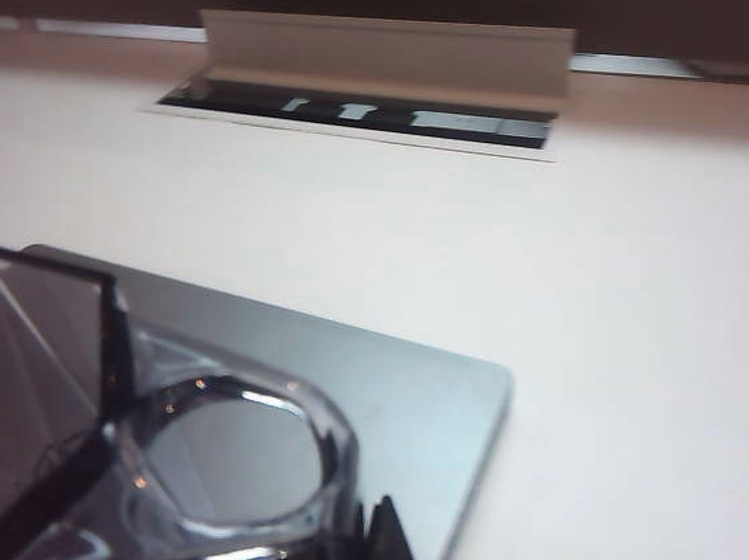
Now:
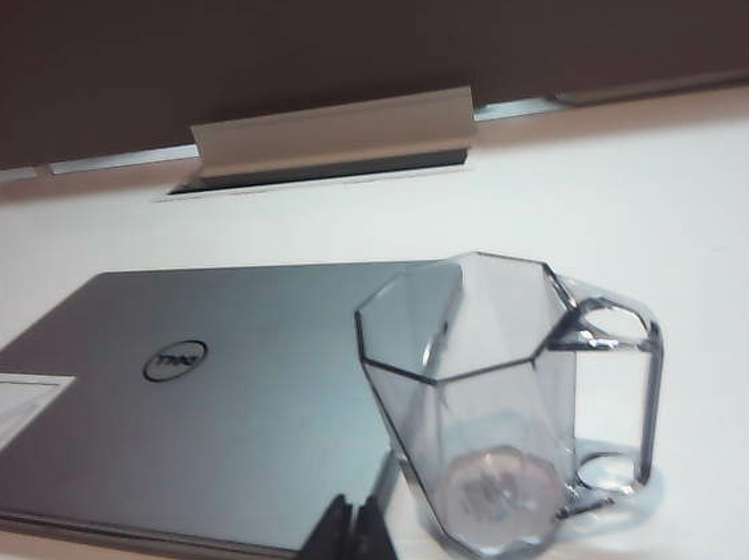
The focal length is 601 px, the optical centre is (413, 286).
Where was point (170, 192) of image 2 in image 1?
[163, 99]
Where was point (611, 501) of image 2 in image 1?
out of view
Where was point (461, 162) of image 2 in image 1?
[544, 142]
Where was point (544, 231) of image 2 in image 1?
[651, 316]
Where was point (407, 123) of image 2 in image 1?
[479, 63]
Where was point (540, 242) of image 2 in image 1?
[644, 340]
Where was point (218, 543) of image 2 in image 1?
out of view
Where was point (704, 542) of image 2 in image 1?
out of view
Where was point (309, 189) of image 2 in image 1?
[336, 140]
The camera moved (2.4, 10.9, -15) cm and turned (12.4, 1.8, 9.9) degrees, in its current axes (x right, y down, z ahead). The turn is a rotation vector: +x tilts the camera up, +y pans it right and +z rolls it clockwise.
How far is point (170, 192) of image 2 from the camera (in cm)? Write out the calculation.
Same point in image 1: (163, 99)
Lens distortion: small
With the camera's turn undone = (163, 99) rotated by (-12.4, -1.8, -9.9) degrees = (133, 278)
Parallax in y = 278 − 192 = 86 px
Pixels from centre = 278 − 286 = -8 px
Depth = (focal length × move down − pixels from centre × move ahead) / parallax = (601 × 10.9 − (-8) × (-15)) / 86 = (6550.9 − 120) / 86 = 6430.9 / 86 = 74.8 cm
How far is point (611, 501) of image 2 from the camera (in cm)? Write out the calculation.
Same point in image 1: out of view, so can't triangulate
Depth ≈ 25.9 cm
